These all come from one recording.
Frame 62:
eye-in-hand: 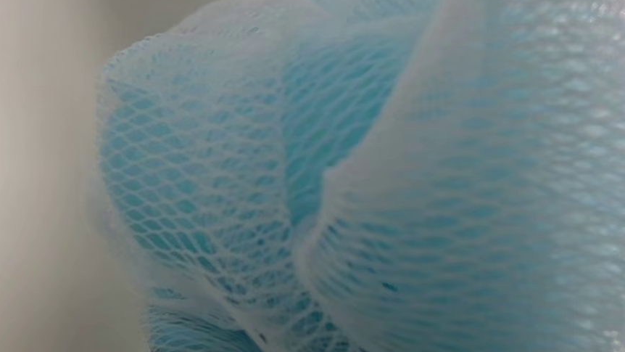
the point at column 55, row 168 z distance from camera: 0.169 m
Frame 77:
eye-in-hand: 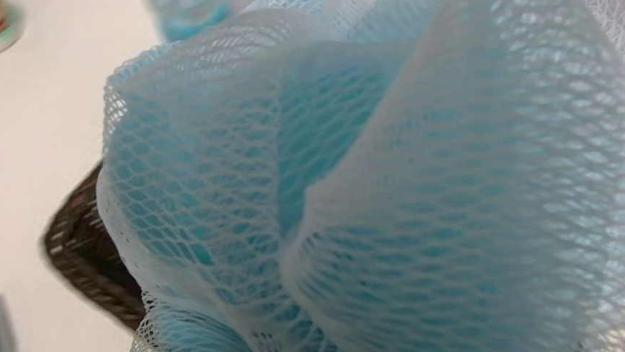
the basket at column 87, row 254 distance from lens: 0.273 m
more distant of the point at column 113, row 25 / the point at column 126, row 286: the point at column 113, row 25
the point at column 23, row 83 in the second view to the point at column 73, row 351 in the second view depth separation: 0.147 m
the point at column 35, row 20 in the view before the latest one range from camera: 0.168 m
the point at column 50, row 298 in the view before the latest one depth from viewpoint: 0.169 m
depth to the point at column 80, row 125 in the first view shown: 0.169 m
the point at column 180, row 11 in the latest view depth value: 0.441 m
